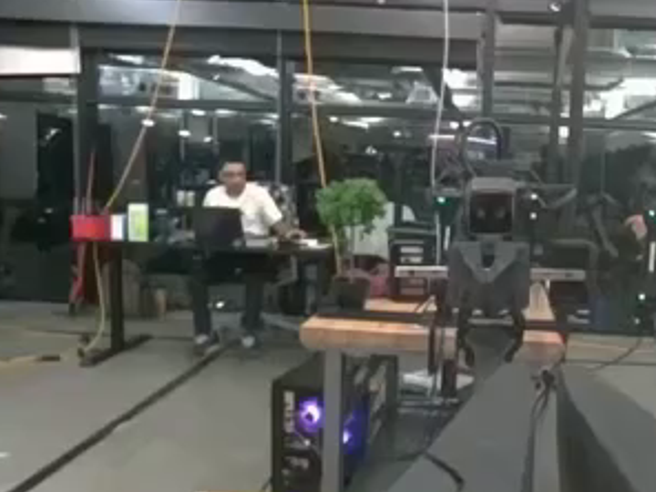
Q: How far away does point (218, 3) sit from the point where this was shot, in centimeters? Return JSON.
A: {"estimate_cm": 418.6}
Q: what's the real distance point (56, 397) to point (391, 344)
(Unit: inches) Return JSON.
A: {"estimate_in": 86.9}
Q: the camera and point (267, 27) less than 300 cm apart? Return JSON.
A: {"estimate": false}
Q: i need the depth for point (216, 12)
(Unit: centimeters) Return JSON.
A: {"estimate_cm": 419.5}
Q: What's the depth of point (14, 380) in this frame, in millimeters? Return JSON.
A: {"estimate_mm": 3771}
